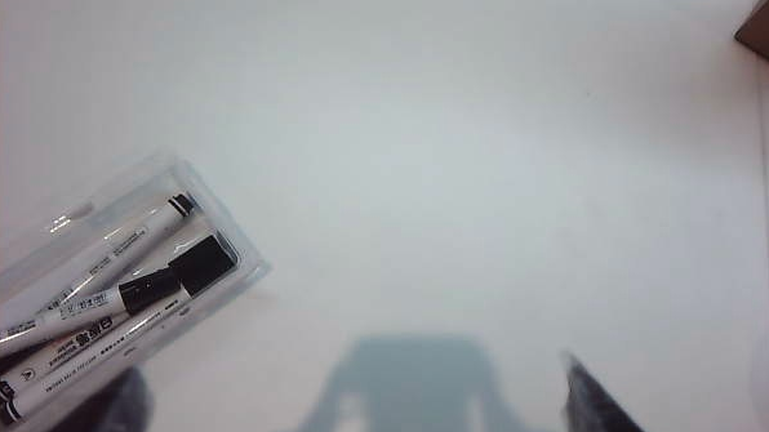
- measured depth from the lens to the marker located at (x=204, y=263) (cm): 36.9
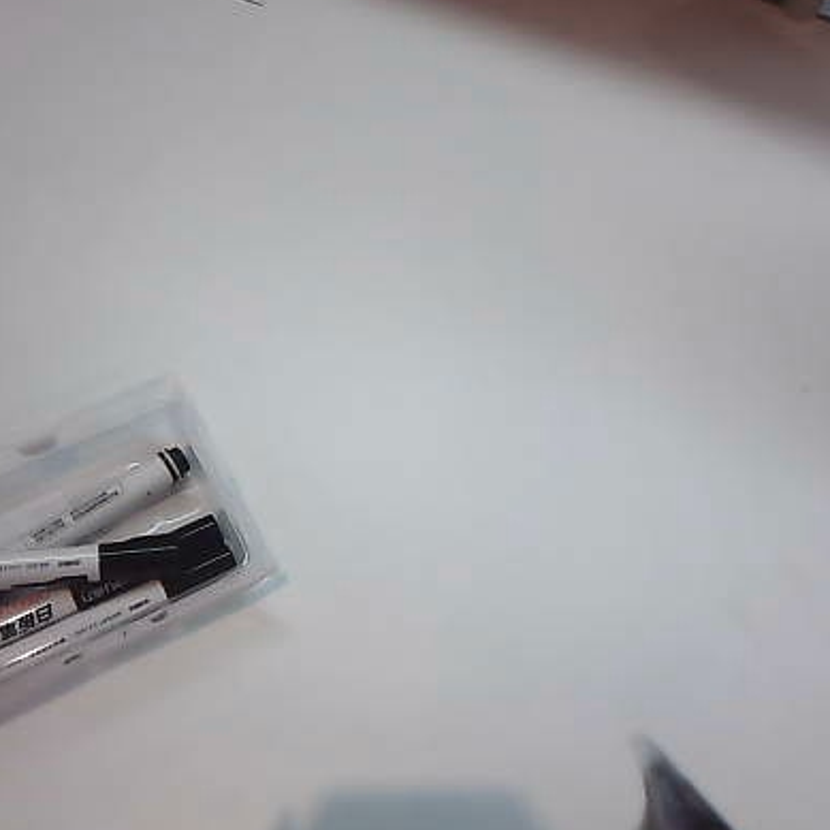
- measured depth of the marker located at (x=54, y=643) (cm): 39.2
